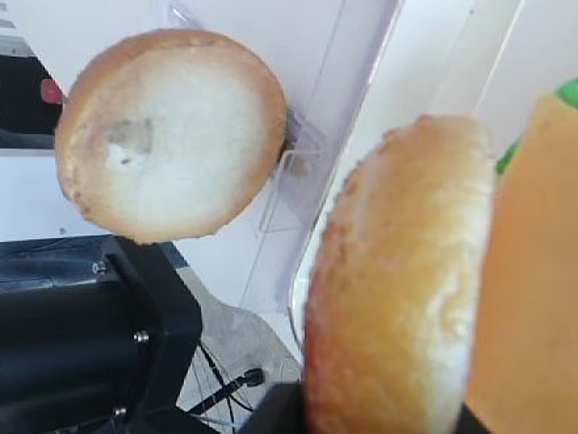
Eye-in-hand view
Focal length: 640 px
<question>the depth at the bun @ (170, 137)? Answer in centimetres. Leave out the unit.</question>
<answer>26.1</answer>
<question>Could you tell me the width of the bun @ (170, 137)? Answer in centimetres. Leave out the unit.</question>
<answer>9.3</answer>
